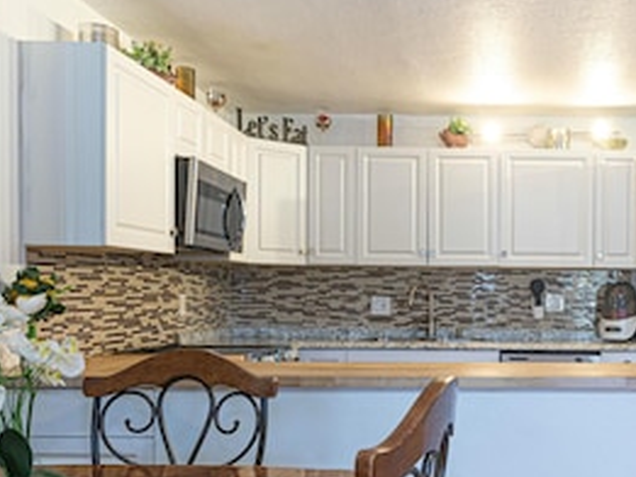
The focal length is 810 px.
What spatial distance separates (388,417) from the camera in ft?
8.42

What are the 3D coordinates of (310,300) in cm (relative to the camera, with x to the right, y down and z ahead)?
(-3, 41, 542)

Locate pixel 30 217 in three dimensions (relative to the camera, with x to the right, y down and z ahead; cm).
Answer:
(-100, -6, 323)

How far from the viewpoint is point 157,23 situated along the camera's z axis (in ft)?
12.5

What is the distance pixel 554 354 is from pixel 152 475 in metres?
3.21

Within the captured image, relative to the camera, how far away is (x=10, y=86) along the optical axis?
3.21m

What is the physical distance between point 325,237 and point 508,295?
4.06 ft

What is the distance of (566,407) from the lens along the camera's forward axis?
8.11 ft

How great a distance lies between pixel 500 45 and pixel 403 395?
1.92m

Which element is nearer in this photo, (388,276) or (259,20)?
(259,20)

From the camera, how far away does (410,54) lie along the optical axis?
13.1ft

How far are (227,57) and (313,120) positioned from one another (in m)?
1.25

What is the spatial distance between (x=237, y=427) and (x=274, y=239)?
8.48 ft

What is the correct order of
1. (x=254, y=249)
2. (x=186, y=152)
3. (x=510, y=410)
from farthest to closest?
(x=254, y=249), (x=186, y=152), (x=510, y=410)

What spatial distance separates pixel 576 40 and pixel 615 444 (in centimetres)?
195

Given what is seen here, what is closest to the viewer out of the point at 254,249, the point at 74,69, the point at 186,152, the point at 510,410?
the point at 510,410

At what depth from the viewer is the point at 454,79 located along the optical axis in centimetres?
438

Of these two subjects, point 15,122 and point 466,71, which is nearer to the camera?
point 15,122

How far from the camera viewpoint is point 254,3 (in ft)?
11.4

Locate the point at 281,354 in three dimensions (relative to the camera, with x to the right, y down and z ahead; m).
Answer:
(-0.19, 0.66, 4.70)

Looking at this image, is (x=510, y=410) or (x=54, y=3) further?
(x=54, y=3)

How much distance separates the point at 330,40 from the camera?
12.7 ft

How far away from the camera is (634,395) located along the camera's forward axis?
244cm
